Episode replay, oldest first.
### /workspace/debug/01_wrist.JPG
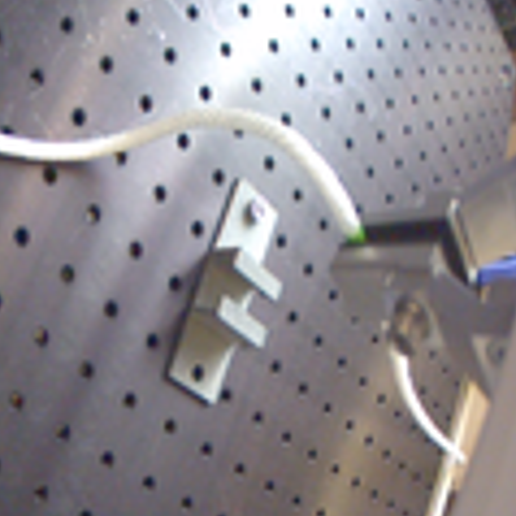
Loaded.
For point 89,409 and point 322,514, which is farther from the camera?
Point 322,514
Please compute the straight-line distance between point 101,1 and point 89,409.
Roughly 14.6 cm
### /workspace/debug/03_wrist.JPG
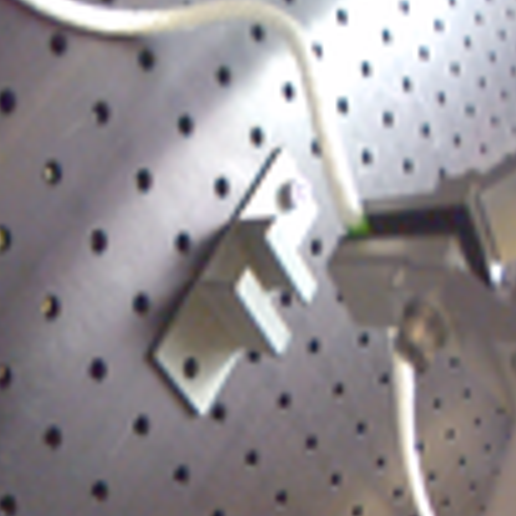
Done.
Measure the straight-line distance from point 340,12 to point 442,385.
Roughly 17.5 cm
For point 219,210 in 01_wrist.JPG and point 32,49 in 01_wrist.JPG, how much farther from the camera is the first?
Roughly 5.8 cm
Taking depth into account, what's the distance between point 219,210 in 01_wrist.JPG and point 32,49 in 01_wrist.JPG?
Roughly 11.2 cm
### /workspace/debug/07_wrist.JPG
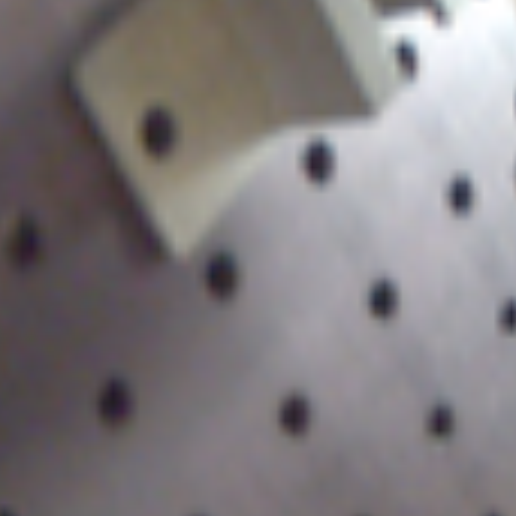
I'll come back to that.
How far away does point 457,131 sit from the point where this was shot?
Roughly 18.6 cm
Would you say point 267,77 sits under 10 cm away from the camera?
No
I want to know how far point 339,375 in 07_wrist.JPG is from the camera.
Roughly 17.4 cm
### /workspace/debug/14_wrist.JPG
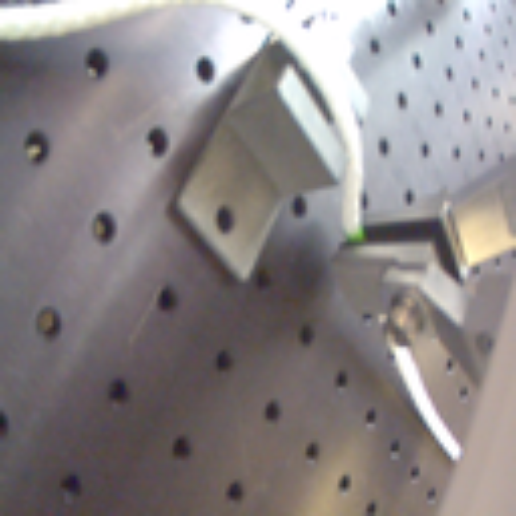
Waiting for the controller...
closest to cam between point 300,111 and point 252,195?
Point 300,111
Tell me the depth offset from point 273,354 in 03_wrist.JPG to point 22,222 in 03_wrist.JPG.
Roughly -3.3 cm
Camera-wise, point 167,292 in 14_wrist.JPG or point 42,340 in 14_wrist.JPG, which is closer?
Point 42,340 in 14_wrist.JPG
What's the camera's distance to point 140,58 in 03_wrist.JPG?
Roughly 19.7 cm
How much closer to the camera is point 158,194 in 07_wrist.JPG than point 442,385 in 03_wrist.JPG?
16.0 cm
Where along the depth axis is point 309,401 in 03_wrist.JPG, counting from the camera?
Roughly 24.4 cm
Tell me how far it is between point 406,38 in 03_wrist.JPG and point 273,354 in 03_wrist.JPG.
Roughly 16.7 cm
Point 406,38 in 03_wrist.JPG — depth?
Roughly 28.5 cm
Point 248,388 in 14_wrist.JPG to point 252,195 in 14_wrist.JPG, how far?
Roughly 4.7 cm
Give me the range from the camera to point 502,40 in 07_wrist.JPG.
Roughly 19.1 cm
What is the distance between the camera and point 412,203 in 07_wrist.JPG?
Roughly 18.1 cm
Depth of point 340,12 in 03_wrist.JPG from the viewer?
Roughly 25.8 cm
